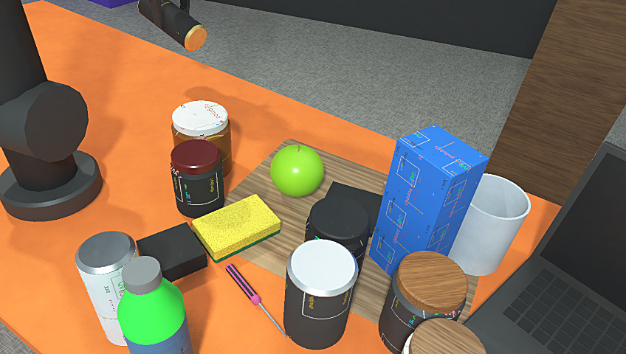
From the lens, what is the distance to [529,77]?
60.33 inches

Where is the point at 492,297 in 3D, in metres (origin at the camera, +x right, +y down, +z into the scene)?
(0.226, 0.153, 0.551)

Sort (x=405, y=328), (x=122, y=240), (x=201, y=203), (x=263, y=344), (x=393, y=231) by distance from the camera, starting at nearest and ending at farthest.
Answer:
1. (x=122, y=240)
2. (x=405, y=328)
3. (x=263, y=344)
4. (x=393, y=231)
5. (x=201, y=203)

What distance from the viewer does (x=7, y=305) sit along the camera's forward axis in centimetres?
50.3

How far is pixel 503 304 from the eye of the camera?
0.545 m

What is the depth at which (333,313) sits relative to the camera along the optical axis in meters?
0.444

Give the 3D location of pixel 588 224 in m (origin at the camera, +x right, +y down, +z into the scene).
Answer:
(0.342, 0.059, 0.542)

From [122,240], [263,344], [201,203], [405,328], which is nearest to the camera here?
[122,240]

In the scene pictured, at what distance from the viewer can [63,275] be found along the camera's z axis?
541mm

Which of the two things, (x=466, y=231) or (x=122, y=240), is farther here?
(x=466, y=231)

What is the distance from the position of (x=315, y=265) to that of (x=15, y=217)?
0.440 metres

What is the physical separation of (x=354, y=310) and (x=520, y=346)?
19.3 cm

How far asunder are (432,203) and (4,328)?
1236 millimetres

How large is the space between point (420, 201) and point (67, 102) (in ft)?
1.494

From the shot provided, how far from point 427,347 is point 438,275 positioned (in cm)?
8.7

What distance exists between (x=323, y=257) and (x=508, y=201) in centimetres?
29.3

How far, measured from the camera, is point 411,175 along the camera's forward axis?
1.571 feet

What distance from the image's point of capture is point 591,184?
1.722 feet

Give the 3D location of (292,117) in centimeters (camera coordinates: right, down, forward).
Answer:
(-4.0, -11.7, 86.1)

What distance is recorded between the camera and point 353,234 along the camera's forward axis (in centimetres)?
50.1

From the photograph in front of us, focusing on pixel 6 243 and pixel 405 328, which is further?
pixel 6 243

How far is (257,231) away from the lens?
58.8cm
